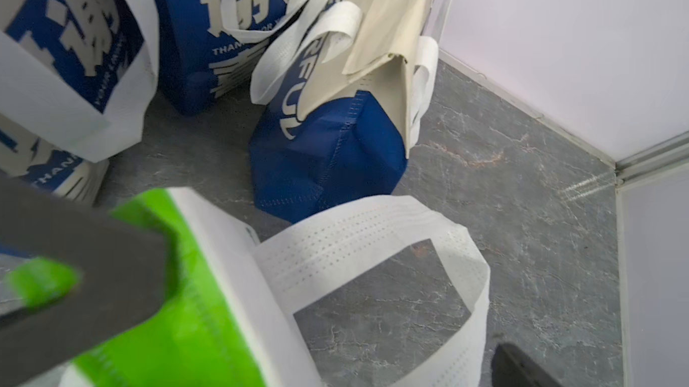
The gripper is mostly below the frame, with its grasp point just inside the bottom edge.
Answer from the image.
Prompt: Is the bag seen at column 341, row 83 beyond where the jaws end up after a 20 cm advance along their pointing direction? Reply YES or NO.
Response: NO

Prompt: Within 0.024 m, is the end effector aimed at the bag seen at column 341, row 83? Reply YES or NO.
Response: NO

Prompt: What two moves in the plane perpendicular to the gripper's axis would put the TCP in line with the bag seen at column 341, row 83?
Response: right by 0.7 cm; up by 4.9 cm

